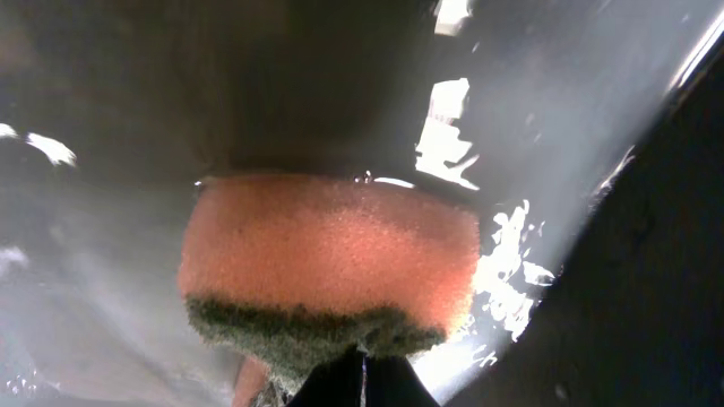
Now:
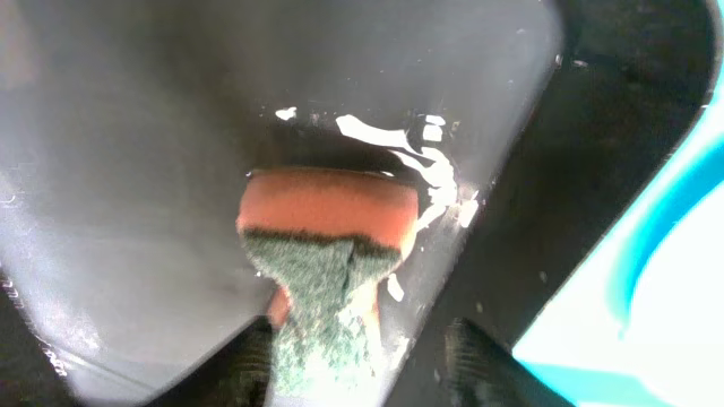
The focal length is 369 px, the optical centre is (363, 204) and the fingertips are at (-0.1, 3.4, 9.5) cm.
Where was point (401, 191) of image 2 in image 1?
[455, 217]
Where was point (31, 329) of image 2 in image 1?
out of view
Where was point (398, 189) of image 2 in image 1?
[451, 213]
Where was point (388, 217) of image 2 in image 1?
[435, 273]
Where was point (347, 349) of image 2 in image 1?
out of view
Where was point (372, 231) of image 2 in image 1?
[411, 302]
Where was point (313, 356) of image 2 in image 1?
out of view
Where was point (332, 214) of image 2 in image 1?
[345, 269]
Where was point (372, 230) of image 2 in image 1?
[411, 300]
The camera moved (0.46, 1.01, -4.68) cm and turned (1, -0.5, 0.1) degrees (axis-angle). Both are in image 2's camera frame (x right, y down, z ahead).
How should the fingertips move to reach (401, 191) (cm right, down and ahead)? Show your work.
Same point in image 1: (455, 217)
Lens distortion: small
With the camera's turn undone = (455, 217) rotated by (-1, 0.5, -0.1) degrees = (459, 223)
Shift in x = 459 - 401 = 58 px
Pixels from centre = 459 - 363 = 96 px
Depth = (focal length * move right - pixels from centre * move ahead) / shift = (369 * 0.46 - 96 * (-4.68)) / 58 = (169.74 - (-449.28)) / 58 = 619.02 / 58 = 10.7 cm
Right of the camera = (x - centre x) * depth / focal length = (401 - 363) * 10.7 / 369 = 1.1 cm
Down from the camera = (y - centre y) * depth / focal length = (191 - 204) * 10.7 / 369 = -0.4 cm
Offset = (right, down, depth) - fingertips = (1.1, -0.4, 10.7) - (-0.1, 3.4, 9.5) = (1.2, -3.8, 1.2) cm
If I closed now, would that point be between the fingertips? no
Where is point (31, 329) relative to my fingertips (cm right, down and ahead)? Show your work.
Same point in image 1: out of view, so can't triangulate
Estimated depth ≈ 17.2 cm
Right of the camera ≈ -15.7 cm
Down from the camera ≈ 5.9 cm
Offset = (right, down, depth) - fingertips = (-15.7, 5.9, 17.2) - (-0.1, 3.4, 9.5) = (-15.6, 2.5, 7.7) cm
If I closed now, would that point be between the fingertips? no
